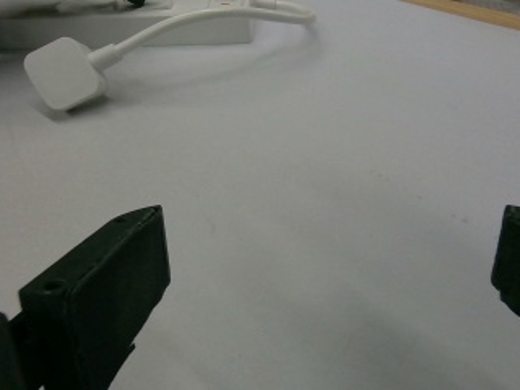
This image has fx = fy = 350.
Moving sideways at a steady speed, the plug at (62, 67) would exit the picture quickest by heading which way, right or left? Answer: left
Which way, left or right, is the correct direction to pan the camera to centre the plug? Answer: left
